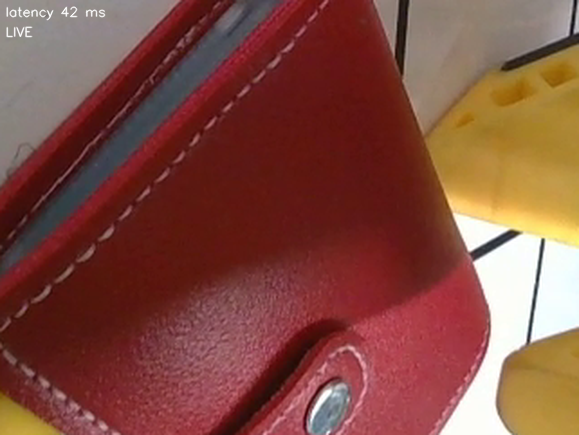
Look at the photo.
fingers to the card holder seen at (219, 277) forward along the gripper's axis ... 9 millimeters
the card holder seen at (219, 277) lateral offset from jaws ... Left: 18 millimeters
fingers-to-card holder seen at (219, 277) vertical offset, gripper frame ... Up: 16 millimeters
